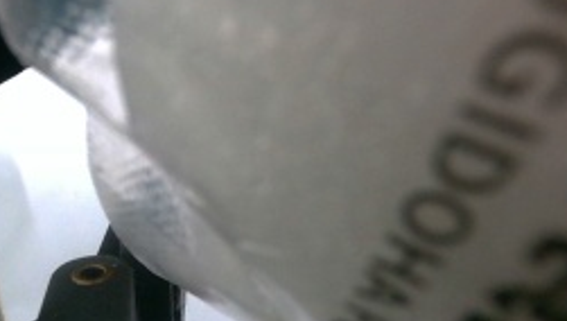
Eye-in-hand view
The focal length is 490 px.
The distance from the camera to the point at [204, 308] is 23 cm.
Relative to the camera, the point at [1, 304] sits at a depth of 25 cm.
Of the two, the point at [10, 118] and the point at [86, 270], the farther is the point at [10, 118].
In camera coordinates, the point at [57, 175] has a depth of 29 cm.
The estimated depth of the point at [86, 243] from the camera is 26 cm.
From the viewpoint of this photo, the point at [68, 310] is 7 cm away.
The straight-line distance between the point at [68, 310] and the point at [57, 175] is 25 cm.
